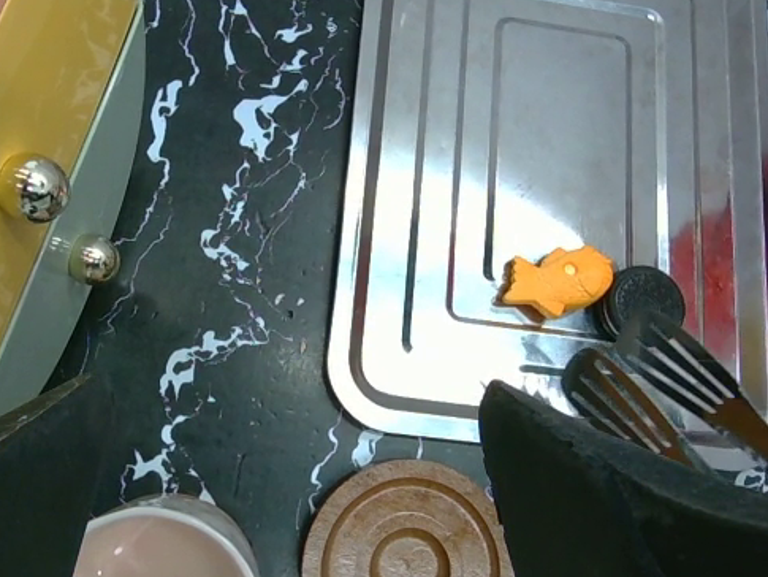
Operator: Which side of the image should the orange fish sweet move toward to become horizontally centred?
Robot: left
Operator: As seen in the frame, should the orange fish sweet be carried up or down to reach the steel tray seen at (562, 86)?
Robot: up
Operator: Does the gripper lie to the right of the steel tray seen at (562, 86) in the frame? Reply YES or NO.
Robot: NO
